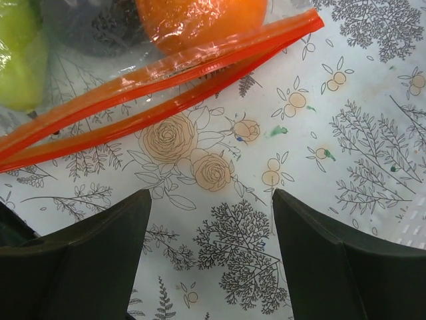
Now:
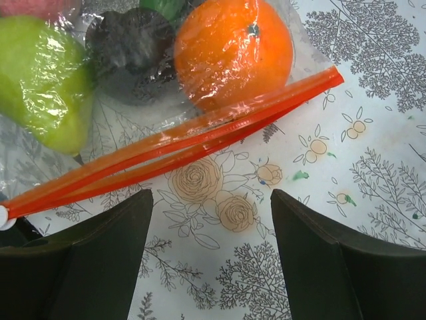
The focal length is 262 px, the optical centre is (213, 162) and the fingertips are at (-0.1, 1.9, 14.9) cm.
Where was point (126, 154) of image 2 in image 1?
[83, 103]
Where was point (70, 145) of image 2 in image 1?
[19, 97]
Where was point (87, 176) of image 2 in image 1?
[40, 130]
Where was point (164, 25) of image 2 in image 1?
out of view
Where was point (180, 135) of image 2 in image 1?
[142, 79]
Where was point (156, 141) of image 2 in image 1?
[116, 86]
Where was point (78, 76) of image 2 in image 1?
[20, 13]
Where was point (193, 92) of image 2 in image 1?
[156, 30]
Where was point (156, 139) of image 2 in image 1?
[115, 84]
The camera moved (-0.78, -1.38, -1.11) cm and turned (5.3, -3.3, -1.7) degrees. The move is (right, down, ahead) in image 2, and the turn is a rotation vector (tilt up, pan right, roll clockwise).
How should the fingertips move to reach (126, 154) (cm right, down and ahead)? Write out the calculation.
Match in image 1: (83, 103)
Lens distortion: small
Without the rotation = (83, 103) rotated by (-5.3, 3.3, 1.7) degrees = (105, 126)
Disparity in y = 126 - 154 = -28 px
Pixels from centre = 126 - 162 = -36 px
Depth = (focal length * move down - pixels from centre * move ahead) / disparity = (262 * (-1.38) - (-36) * (-1.11)) / (-28) = (-361.56 - 39.96) / (-28) = -401.52 / (-28) = 14.3 cm
Right of the camera = (x - centre x) * depth / focal length = (126 - 213) * 14.3 / 262 = -4.7 cm
Down from the camera = (y - centre y) * depth / focal length = (154 - 162) * 14.3 / 262 = -0.4 cm
From the fingertips = (right, down, depth) - fingertips = (-4.7, -0.4, 14.3) - (-0.1, 1.9, 14.9) = (-4.6, -2.3, -0.6) cm
If I closed now, would that point be between the fingertips? no
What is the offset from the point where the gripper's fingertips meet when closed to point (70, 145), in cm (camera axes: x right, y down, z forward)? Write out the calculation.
Match in image 1: (19, 97)
Lens distortion: small
Without the rotation = (19, 97) rotated by (-5.3, 3.3, 1.7) degrees = (46, 119)
Disparity in y = 119 - 145 = -26 px
Pixels from centre = 119 - 162 = -43 px
Depth = (focal length * move down - pixels from centre * move ahead) / disparity = (262 * (-1.38) - (-43) * (-1.11)) / (-26) = (-361.56 - 47.73) / (-26) = -409.29 / (-26) = 15.7 cm
Right of the camera = (x - centre x) * depth / focal length = (70 - 213) * 15.7 / 262 = -8.6 cm
Down from the camera = (y - centre y) * depth / focal length = (145 - 162) * 15.7 / 262 = -1.0 cm
From the fingertips = (right, down, depth) - fingertips = (-8.6, -1.0, 15.7) - (-0.1, 1.9, 14.9) = (-8.5, -2.9, 0.8) cm
If I closed now, would that point be between the fingertips? no
